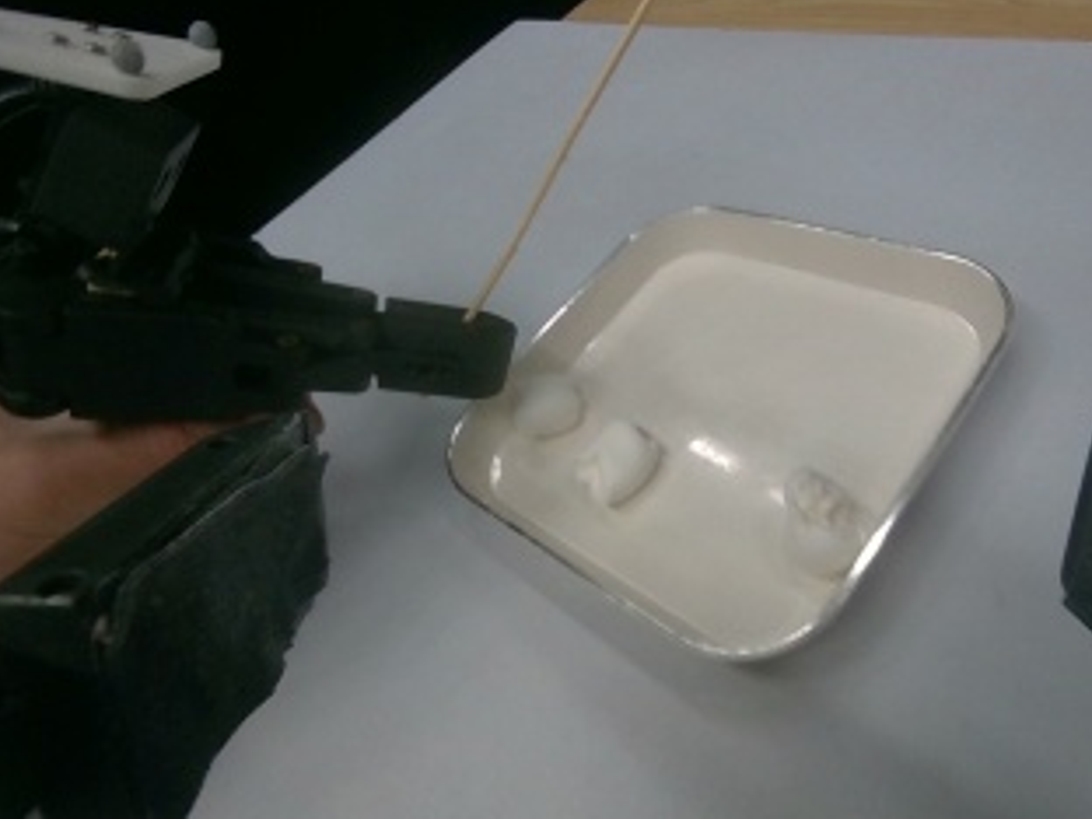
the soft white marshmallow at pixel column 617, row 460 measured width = 1.1 inches
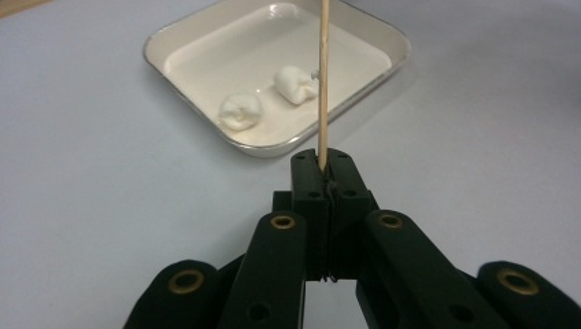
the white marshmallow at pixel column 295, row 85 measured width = 0.8 inches
